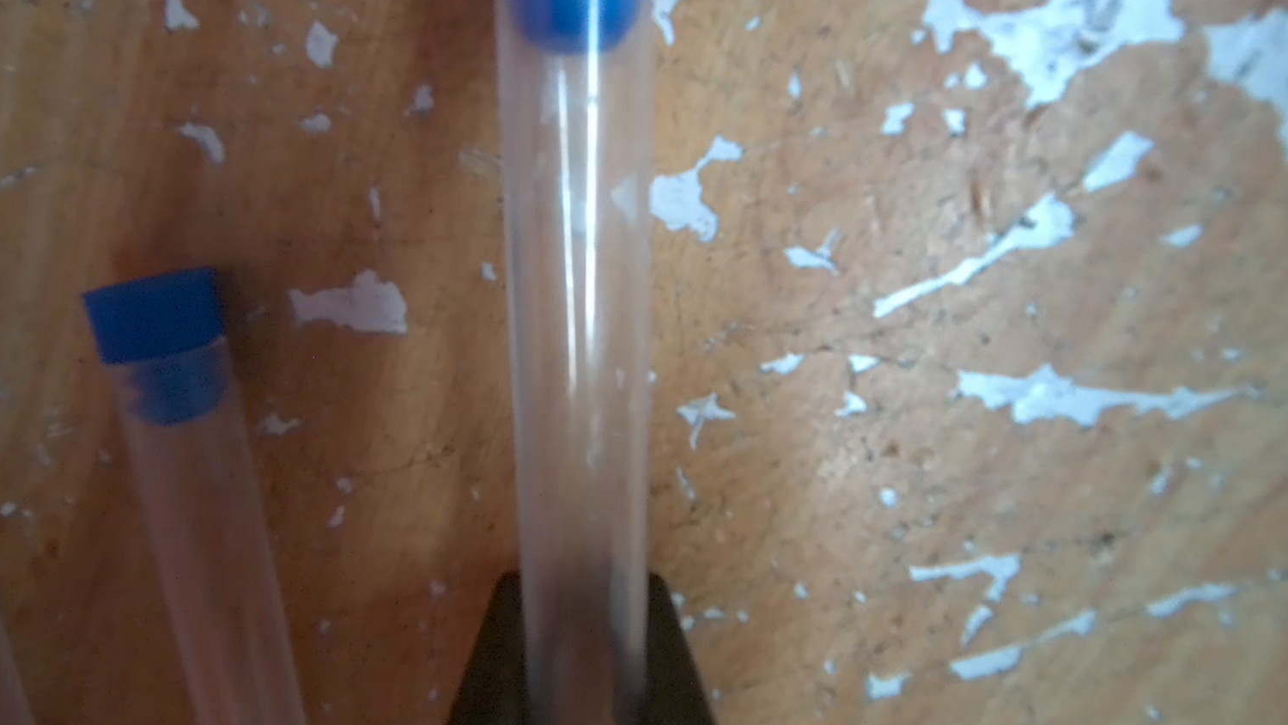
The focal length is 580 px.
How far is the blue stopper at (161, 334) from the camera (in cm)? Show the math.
Physical size ~ 2.1 cm
Edges: (147, 277), (182, 421)
Size in pixels = sqrt((182 - 147)**2 + (421 - 277)**2) = 148 px
Depth = focal length * physical size / size in pixels = 580 * 2.1 / 148 = 8.2 cm
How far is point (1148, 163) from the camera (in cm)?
7.8
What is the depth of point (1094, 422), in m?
0.085
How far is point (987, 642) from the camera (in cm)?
9.2
